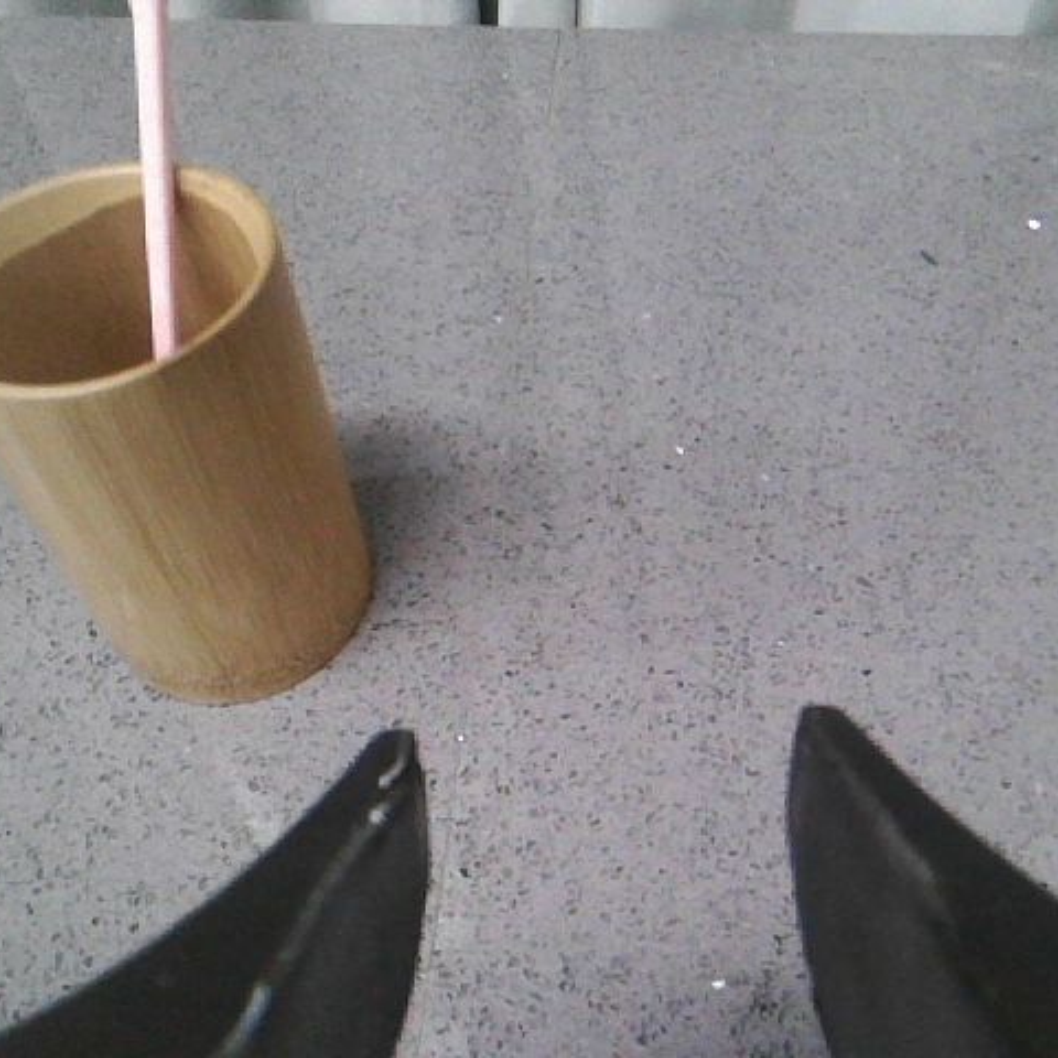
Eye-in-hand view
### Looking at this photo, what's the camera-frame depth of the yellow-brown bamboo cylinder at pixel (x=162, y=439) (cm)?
Maybe 23.6 cm.

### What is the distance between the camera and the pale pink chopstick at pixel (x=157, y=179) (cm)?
26.7 cm, roughly.

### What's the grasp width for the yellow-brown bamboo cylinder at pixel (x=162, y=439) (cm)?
It's about 7.6 cm across.

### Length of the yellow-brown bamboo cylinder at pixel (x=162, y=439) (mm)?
Maybe 146 mm.

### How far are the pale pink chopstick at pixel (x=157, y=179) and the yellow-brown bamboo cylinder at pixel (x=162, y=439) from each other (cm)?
Approximately 7.3 cm.

